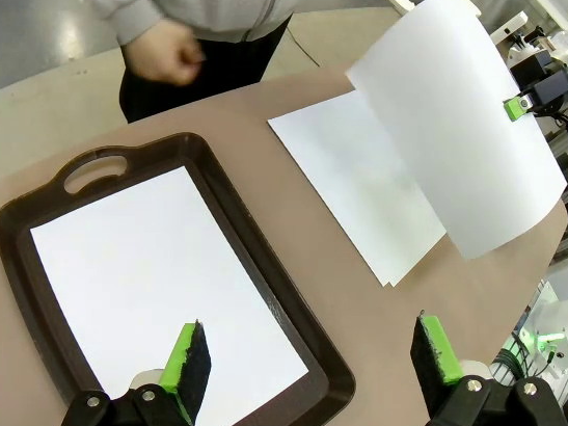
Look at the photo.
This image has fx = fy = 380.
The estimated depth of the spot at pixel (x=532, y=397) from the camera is 3 in.
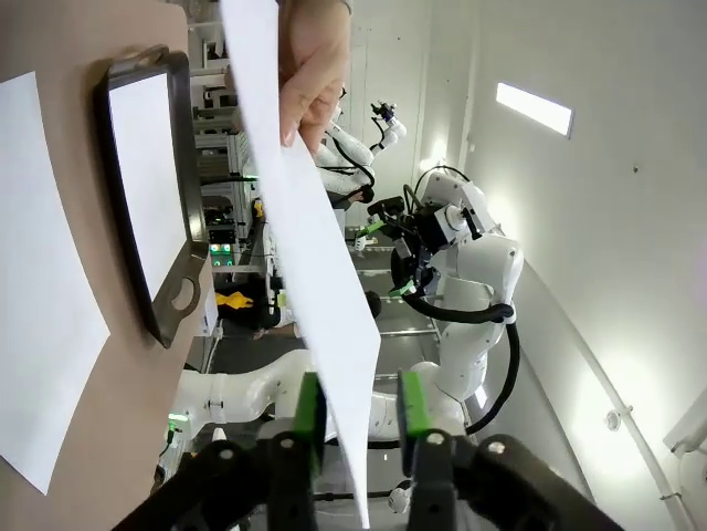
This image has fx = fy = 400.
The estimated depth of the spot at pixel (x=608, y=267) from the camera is 75 in.
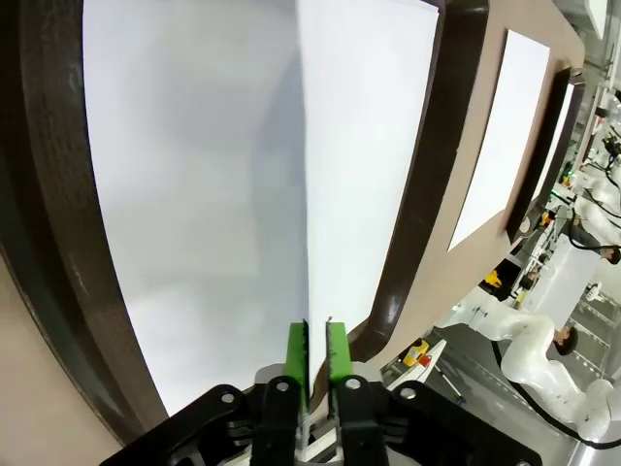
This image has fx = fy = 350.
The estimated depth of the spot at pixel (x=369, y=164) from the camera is 9 in.
